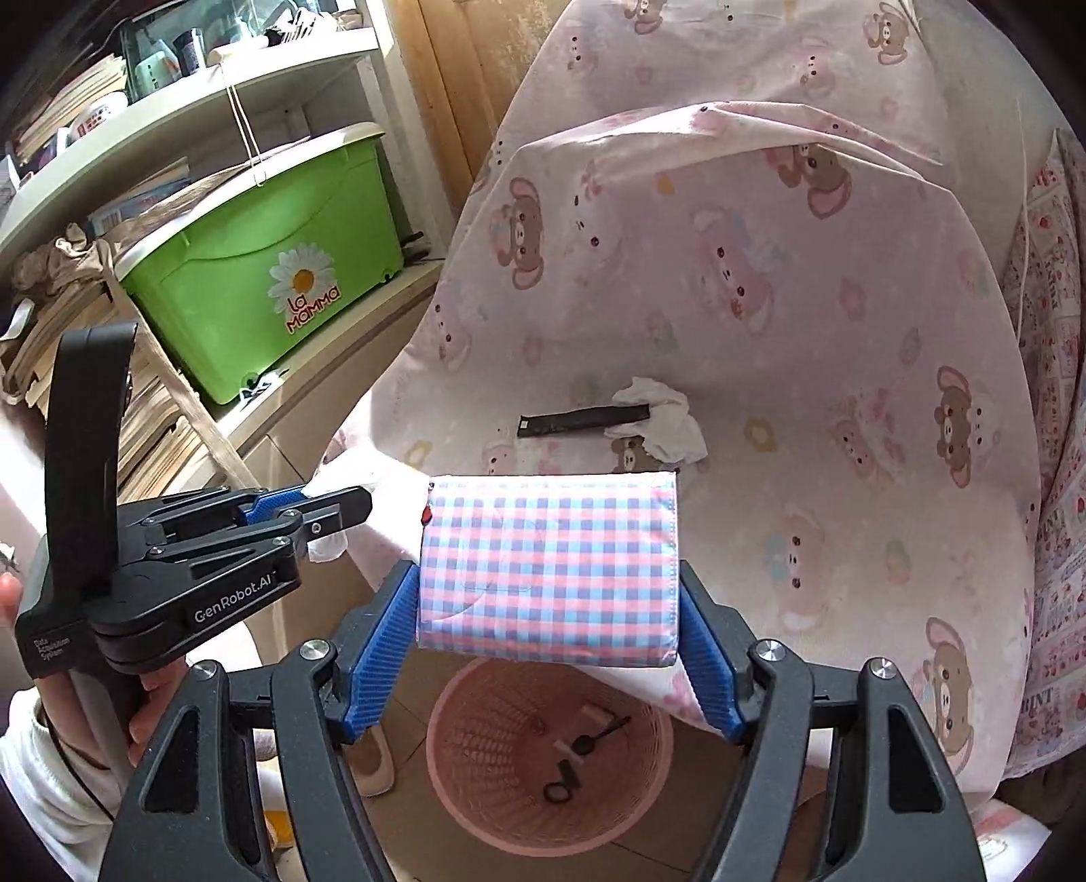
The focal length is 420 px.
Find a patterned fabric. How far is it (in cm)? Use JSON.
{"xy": [533, 568], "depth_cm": 10.2}
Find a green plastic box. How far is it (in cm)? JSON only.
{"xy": [250, 271], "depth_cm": 40.1}
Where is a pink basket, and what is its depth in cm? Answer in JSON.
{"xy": [499, 718], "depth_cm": 46.1}
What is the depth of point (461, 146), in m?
0.63
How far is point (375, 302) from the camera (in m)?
0.57
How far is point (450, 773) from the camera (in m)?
0.34
